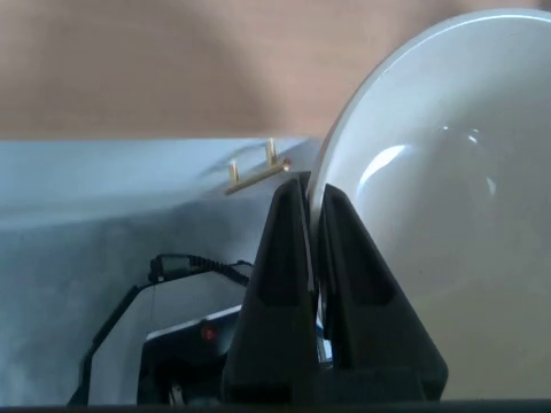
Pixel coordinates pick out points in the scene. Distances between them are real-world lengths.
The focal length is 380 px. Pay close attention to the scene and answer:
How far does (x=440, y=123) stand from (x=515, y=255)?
0.070 m

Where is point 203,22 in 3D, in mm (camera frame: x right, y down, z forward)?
(-41, -105, 215)

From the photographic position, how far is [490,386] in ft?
0.480

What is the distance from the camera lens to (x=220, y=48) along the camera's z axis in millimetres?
218

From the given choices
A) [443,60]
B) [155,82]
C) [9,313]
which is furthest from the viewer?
[9,313]

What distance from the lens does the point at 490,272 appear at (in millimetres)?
170

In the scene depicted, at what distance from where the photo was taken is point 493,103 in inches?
6.27

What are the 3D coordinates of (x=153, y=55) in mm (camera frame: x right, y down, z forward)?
(-63, -78, 195)

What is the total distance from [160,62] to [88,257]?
0.772 meters

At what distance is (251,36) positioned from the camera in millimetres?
231

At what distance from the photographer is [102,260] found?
86.4 centimetres

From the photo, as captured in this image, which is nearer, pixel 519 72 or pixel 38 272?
pixel 519 72

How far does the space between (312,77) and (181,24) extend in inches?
3.58

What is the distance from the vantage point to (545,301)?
0.518 feet

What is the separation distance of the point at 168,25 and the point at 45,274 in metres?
0.781

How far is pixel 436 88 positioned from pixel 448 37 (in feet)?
0.090

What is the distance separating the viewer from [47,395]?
793 mm

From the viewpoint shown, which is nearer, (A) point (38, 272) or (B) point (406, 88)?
(B) point (406, 88)

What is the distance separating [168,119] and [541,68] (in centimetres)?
16.7

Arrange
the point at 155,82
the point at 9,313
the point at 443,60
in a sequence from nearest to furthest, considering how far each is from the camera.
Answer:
the point at 443,60 < the point at 155,82 < the point at 9,313

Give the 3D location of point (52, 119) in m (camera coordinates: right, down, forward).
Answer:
(-0.098, -0.038, 0.166)

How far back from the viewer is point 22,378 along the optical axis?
30.42 inches

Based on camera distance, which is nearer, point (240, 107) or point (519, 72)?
point (519, 72)
